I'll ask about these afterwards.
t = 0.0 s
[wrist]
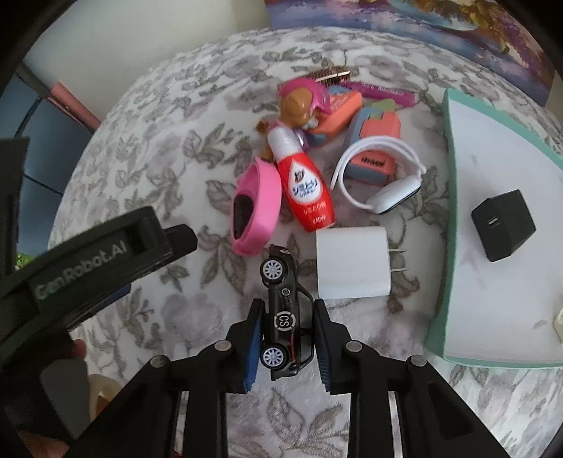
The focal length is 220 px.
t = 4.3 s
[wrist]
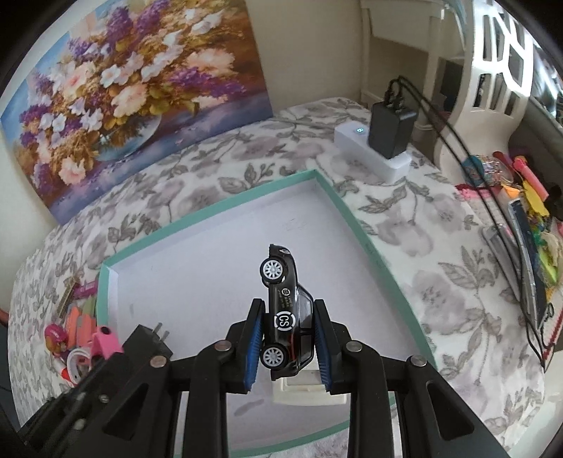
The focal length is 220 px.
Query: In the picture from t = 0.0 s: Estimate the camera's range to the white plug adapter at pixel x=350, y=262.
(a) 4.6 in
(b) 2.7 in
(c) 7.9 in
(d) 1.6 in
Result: a
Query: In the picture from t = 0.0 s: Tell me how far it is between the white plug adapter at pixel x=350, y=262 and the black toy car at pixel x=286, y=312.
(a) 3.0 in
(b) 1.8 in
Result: b
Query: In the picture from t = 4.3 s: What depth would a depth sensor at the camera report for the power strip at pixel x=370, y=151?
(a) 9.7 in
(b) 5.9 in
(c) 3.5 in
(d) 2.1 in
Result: a
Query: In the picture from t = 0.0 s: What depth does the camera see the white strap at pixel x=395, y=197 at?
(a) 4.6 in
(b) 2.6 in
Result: a
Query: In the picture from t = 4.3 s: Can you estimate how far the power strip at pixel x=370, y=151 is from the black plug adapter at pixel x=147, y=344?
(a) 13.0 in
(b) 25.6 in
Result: a
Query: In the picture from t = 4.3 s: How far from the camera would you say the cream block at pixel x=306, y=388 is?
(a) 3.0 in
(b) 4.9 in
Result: b
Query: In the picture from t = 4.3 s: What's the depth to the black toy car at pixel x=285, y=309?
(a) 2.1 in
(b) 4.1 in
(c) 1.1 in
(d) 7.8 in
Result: b
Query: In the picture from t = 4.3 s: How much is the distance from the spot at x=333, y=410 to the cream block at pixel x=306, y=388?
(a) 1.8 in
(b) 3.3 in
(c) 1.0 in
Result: a
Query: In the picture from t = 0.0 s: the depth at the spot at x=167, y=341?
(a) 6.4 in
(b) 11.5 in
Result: a
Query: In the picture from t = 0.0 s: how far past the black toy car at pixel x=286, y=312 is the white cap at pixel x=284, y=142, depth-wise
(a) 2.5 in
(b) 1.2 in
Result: b
